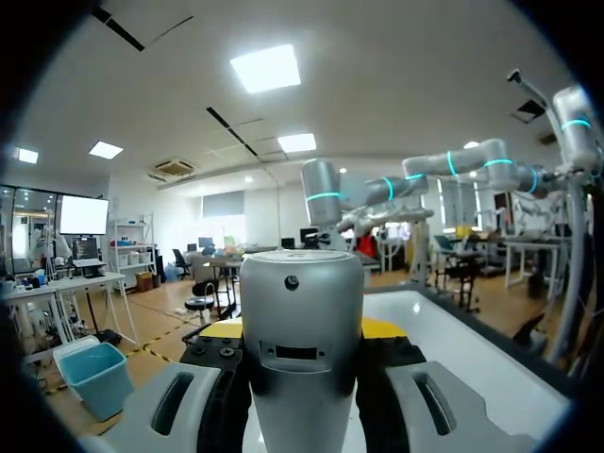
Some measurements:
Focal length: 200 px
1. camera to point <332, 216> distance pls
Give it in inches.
21.1 inches
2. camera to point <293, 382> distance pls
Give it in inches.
2.5 inches
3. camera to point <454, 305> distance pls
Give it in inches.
18.7 inches
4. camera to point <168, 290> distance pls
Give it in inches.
131.4 inches
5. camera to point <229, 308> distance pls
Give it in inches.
88.5 inches
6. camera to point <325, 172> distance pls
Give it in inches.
21.4 inches
